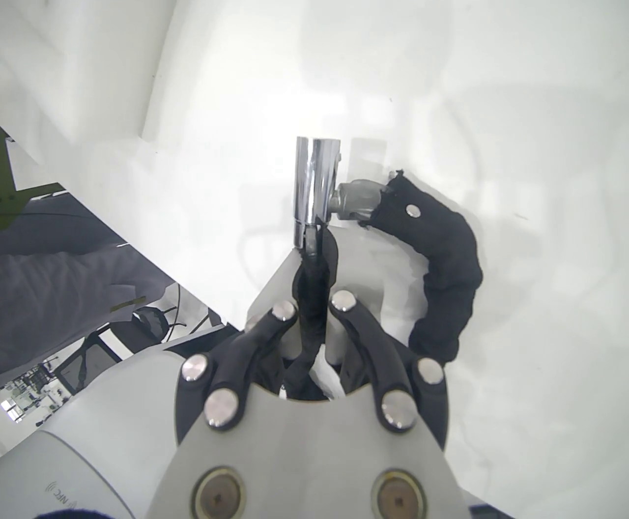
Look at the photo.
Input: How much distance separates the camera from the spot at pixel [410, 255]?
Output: 144 mm
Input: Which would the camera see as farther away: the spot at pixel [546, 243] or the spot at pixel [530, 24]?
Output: The spot at pixel [546, 243]
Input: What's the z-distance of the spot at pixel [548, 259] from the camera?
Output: 117 mm
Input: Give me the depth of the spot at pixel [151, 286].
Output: 757 mm
